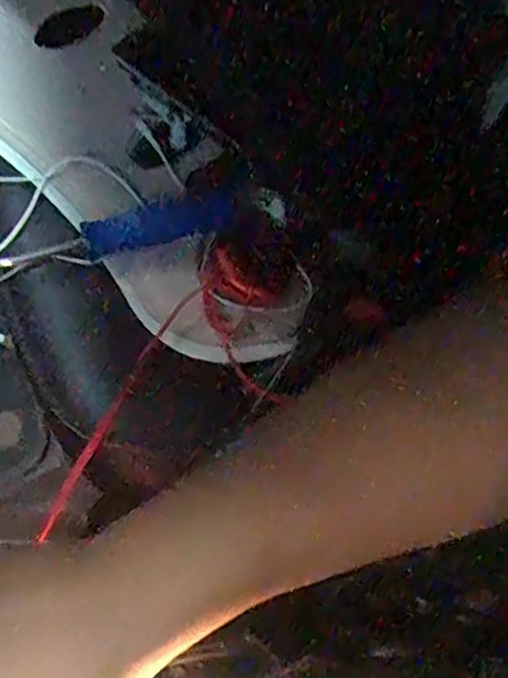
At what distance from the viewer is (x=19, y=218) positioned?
0.46 m

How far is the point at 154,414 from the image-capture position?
1.387 ft

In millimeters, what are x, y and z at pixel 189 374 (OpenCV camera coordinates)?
(-41, 23, 434)

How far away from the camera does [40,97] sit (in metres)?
0.47

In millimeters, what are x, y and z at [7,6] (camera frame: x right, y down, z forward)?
(-150, -198, 455)

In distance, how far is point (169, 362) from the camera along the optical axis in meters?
0.43

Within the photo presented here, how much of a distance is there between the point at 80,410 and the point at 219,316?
0.10 meters

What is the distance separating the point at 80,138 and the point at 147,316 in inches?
4.90

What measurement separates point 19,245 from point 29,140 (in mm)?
65

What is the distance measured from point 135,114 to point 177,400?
0.635ft

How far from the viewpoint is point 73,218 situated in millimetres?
452

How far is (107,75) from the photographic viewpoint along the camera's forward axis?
47.0 cm

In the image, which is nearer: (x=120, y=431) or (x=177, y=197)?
(x=120, y=431)

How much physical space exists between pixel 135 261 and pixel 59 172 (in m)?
0.07

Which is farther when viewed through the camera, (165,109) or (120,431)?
(165,109)

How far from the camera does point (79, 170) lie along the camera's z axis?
462 mm

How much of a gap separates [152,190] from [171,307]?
0.274 feet

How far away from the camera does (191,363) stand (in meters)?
0.44

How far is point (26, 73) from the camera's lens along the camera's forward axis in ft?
1.52

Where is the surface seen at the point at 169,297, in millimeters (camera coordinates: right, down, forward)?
(-54, -24, 445)
